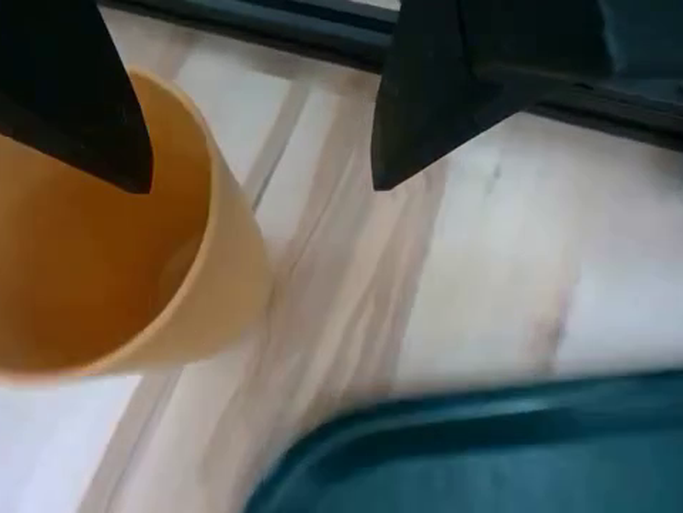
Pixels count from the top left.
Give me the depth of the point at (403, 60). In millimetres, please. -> 83
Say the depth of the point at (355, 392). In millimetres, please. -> 179
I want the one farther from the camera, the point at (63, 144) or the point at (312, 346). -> point at (312, 346)
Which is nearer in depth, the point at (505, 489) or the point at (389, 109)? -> point at (389, 109)
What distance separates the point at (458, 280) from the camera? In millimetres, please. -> 186
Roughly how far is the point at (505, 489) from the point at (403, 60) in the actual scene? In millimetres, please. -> 151
